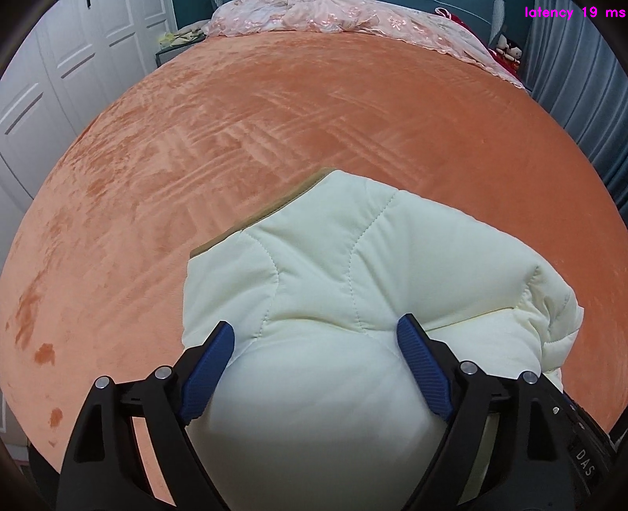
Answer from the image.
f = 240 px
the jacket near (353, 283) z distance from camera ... 5 inches
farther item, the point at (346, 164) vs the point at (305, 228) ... the point at (346, 164)
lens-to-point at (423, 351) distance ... 3 inches
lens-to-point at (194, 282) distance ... 6 inches
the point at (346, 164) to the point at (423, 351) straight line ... 8 inches
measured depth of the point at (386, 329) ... 5 inches
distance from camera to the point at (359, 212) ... 5 inches
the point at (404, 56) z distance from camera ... 21 inches
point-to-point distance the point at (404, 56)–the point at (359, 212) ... 30 inches
